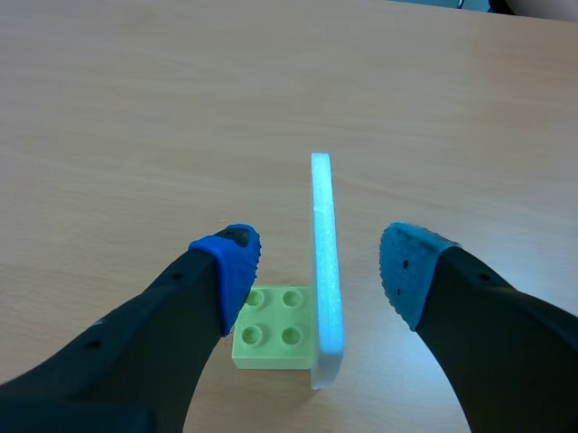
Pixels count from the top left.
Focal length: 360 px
[request] Which one is farther, camera-wise: the studded lime-green plastic brick at (271, 329) or the spot at pixel (350, 68)? Reply in plain English.
[reply] The spot at pixel (350, 68) is farther.
[request] the spot at pixel (520, 178) or the spot at pixel (432, 362) nearer to camera
Reply in plain English.
[reply] Pretty sure it's the spot at pixel (432, 362).
[request] What depth does the camera see the spot at pixel (282, 163) at? Reply in plain English.
[reply] Roughly 230 millimeters.
